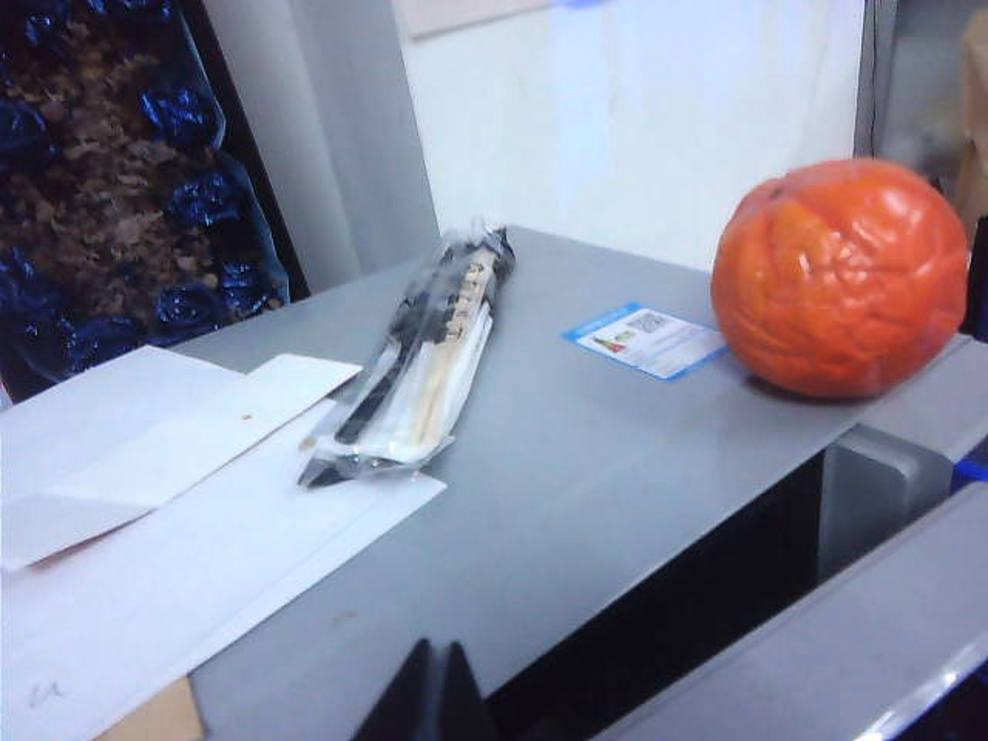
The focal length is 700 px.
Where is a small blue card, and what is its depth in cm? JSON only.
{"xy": [644, 340], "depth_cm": 29.4}
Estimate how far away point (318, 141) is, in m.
0.684
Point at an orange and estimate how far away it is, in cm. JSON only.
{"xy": [842, 278], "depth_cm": 19.8}
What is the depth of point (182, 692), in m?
0.167
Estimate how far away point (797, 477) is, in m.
0.215
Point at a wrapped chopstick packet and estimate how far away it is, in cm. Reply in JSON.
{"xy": [416, 362], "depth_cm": 28.4}
